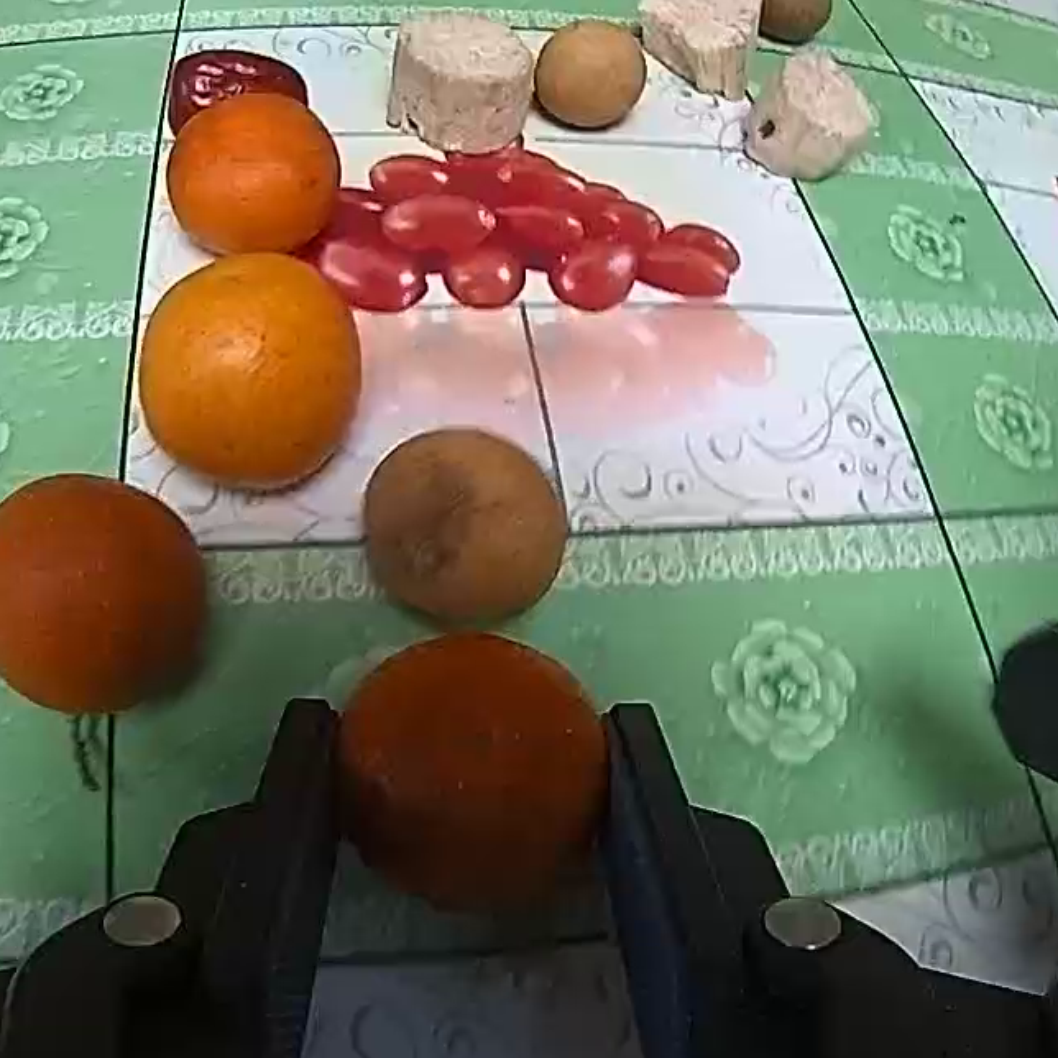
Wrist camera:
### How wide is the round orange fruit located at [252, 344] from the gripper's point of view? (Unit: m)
0.031 meters

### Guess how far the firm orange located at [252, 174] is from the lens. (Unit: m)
0.162 meters

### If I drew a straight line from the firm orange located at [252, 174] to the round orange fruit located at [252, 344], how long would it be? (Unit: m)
0.045 meters

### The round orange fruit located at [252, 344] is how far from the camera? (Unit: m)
0.132 meters

